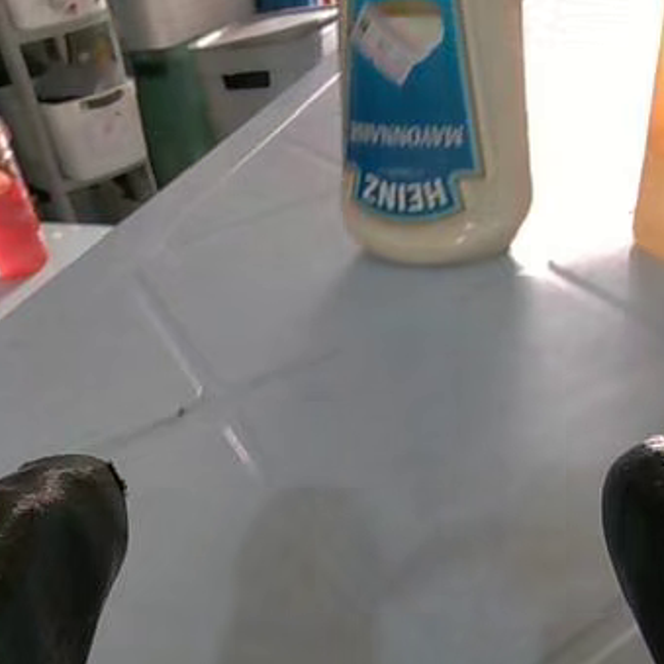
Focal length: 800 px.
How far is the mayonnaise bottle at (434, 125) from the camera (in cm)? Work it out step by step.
Actual span ≈ 5.3 cm
Edges: (343, 127), (525, 124)
Span in pixels = √((525 - 343)² + (127 - 124)²) = 182 px
Depth = focal length × actual span / span in pixels = 800 × 5.3 / 182 = 23.3 cm
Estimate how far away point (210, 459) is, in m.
0.184
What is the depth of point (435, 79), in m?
0.219
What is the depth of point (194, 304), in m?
0.249
